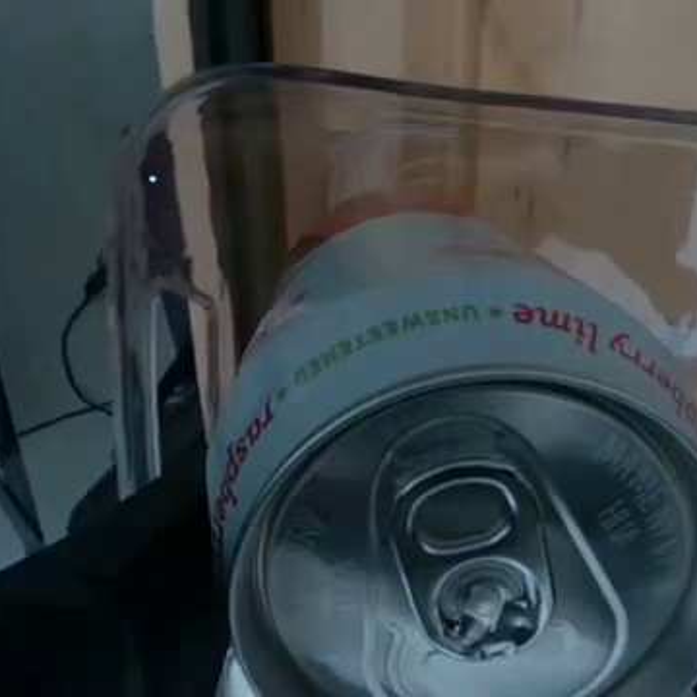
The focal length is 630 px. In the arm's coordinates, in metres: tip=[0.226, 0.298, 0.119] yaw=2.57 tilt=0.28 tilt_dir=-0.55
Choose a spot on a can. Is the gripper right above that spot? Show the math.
Can: pixel (475, 525)
Spot straight below the gripper: (428, 465)
Gap right in the picture ~ 0.012 m
Gap up in the picture ~ 0.010 m, ignoring height (the point only appears below the landing spot because of the viewpoint)
Picture right, in the arm's axes = (cos(yaw), sin(yaw)) = (cos(2.57), sin(2.57)) = (-0.841, 0.541)
Picture up, in the arm's axes = (-sin(yaw), cos(yaw)) = (-0.541, -0.841)
Move = gap right * picture right + gap up * picture up = 0.012 * (-0.841, 0.541) + 0.010 * (-0.541, -0.841) = (-0.016, -0.002) m
New position = tip + move = (0.226, 0.298) + (-0.016, -0.002) = (0.210, 0.296) m
Length of the move = sqrt((-0.016)**2 + (-0.002)**2) = 0.016 m
Lined up (within 0.02 m)? 0.016 < 0.02, so yes
